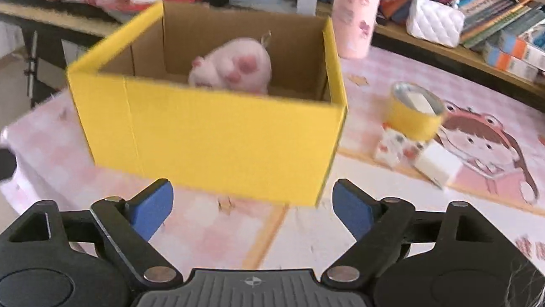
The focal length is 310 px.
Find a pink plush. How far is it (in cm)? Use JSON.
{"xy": [233, 72], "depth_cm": 37.8}
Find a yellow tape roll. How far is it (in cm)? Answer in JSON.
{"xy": [412, 109], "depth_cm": 36.9}
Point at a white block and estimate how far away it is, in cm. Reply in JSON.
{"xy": [435, 164], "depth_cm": 31.1}
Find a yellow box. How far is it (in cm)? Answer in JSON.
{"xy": [220, 132], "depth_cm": 24.9}
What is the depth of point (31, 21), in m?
0.703
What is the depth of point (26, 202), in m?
0.261
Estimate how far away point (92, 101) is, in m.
0.256
